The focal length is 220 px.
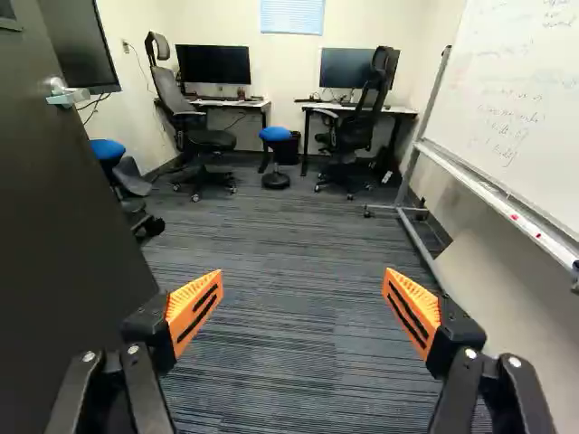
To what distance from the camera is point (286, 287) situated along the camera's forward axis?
131.1 cm

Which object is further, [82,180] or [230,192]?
[230,192]

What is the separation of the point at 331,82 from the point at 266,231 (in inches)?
75.18

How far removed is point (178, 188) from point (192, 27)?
183.8 cm

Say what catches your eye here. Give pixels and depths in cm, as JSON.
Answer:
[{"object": "blue stool", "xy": [276, 136], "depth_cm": 205.2}, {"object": "dark door", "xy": [63, 235], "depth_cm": 54.4}, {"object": "whiteboard", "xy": [516, 108], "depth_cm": 83.2}]

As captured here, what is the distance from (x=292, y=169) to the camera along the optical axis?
287.7 centimetres

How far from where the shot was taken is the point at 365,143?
2106mm

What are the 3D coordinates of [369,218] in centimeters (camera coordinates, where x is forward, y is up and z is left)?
(197.2, 7.9, -66.0)

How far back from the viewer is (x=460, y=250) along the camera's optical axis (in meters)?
1.289

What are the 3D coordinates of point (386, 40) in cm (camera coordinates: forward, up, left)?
(232.9, 204.9, -98.0)

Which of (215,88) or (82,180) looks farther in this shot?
(215,88)

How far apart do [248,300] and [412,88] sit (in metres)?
2.825

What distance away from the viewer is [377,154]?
2940mm

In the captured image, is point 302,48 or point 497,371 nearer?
point 497,371

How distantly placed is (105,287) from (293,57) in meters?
2.851

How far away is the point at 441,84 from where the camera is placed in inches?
53.98

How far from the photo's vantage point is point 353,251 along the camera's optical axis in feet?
5.214

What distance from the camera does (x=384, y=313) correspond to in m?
1.191
